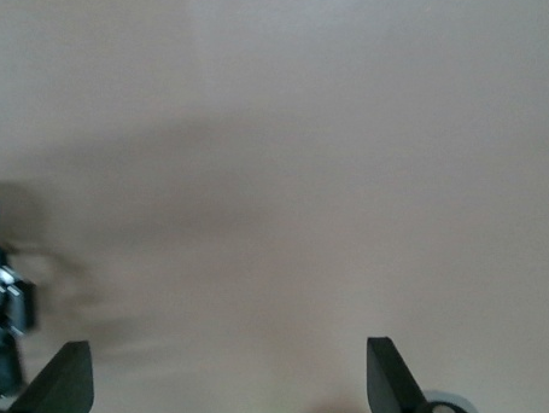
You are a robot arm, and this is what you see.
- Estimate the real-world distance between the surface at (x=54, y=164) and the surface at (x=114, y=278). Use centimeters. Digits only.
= 16.7
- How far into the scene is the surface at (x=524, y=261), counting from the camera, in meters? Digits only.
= 0.634
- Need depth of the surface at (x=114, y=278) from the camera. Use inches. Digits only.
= 24.4
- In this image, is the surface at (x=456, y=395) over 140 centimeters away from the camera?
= No
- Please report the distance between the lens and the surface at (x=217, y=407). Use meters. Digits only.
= 0.695
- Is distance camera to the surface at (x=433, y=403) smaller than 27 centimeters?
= Yes
